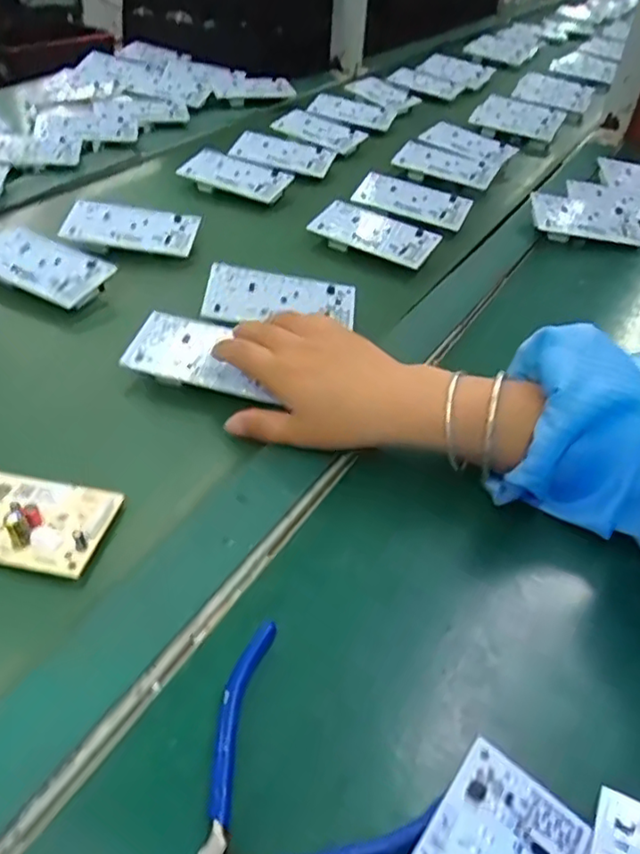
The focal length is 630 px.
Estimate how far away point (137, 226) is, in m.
0.56
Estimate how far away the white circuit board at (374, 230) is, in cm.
57.7
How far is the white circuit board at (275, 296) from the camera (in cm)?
48.1
